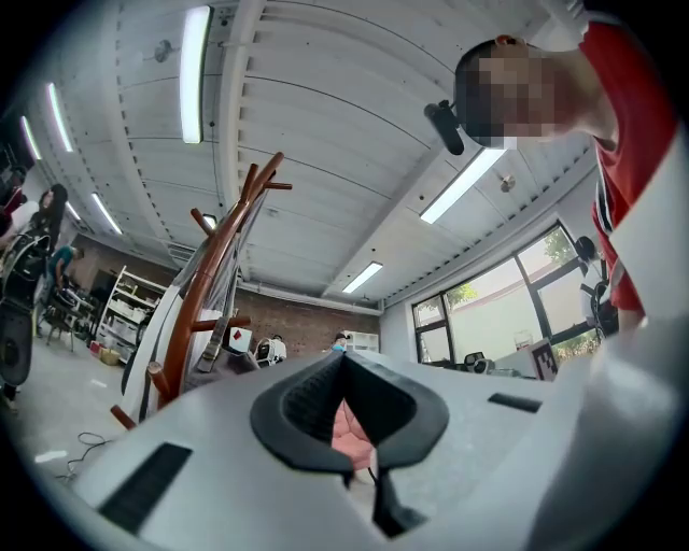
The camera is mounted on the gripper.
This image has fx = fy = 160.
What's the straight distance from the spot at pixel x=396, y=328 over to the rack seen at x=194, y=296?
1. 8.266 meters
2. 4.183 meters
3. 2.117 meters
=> 2
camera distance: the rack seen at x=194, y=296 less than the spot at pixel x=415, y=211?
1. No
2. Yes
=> 2
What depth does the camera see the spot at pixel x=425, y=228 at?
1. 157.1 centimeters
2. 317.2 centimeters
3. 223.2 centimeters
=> 3
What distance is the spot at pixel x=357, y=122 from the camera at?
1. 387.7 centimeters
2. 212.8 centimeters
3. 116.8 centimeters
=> 3
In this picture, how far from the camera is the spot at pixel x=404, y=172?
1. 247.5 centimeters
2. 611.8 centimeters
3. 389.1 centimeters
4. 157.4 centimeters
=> 4
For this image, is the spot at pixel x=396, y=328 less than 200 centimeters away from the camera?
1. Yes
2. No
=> 2
